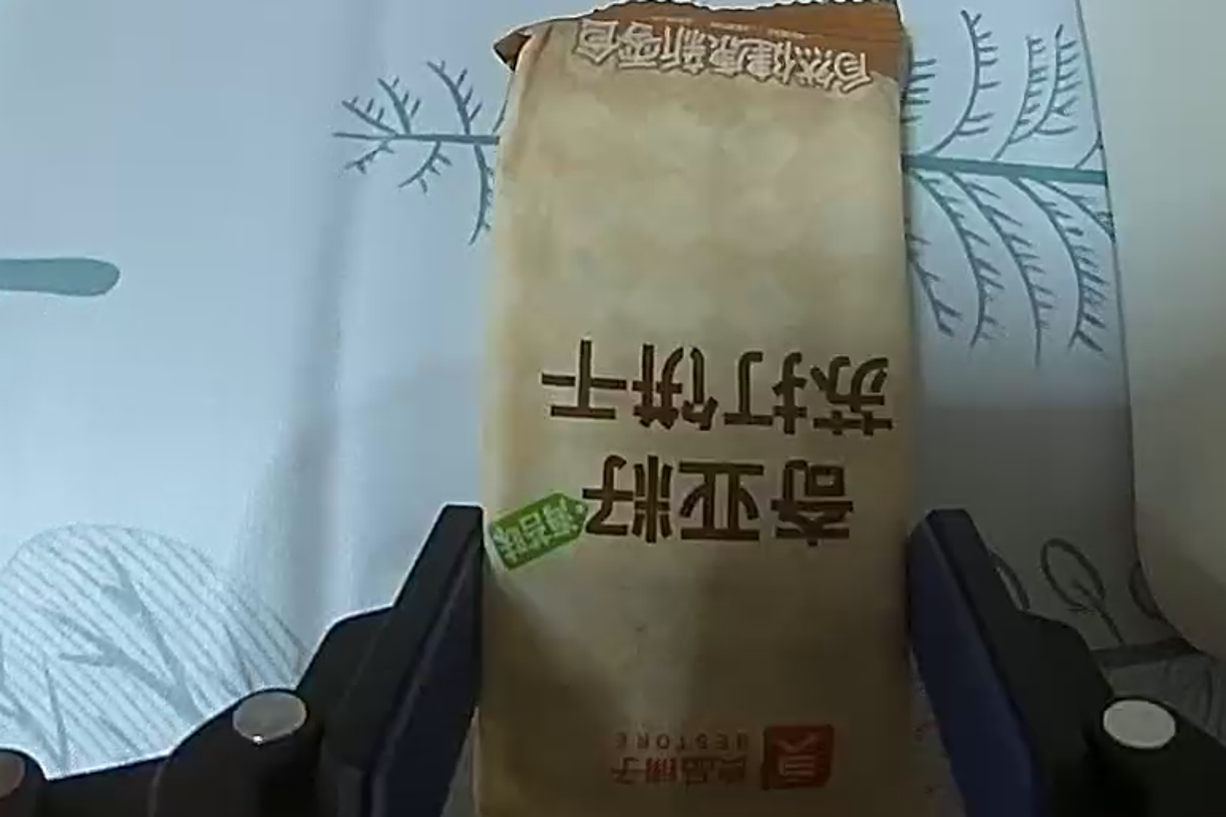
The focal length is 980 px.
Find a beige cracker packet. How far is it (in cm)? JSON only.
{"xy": [700, 398], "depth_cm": 12.1}
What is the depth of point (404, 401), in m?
0.131
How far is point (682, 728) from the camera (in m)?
0.109
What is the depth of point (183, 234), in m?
0.134
